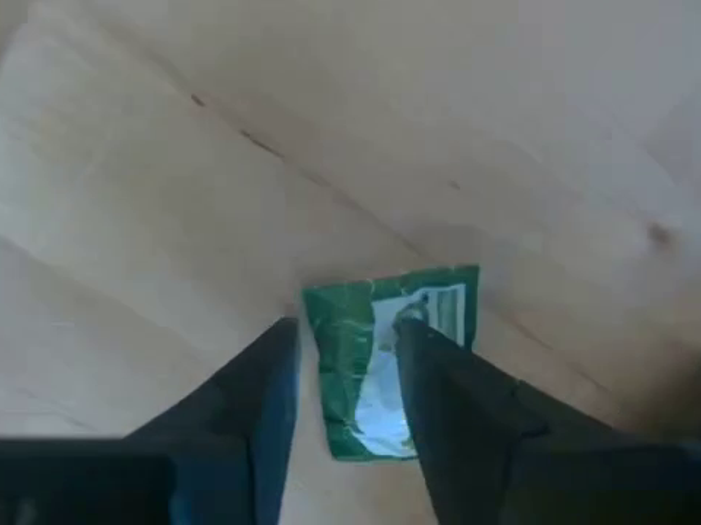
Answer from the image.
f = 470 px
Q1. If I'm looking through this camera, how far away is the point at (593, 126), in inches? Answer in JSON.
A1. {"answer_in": 4.1}

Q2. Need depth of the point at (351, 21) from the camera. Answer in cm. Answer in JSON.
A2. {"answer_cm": 8.8}

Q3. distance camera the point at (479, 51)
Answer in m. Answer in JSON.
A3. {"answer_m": 0.094}

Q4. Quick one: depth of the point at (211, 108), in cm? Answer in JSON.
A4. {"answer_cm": 8.9}

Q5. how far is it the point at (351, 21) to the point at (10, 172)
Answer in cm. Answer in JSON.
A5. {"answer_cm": 7.1}

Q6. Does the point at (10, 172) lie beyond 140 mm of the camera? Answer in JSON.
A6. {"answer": false}

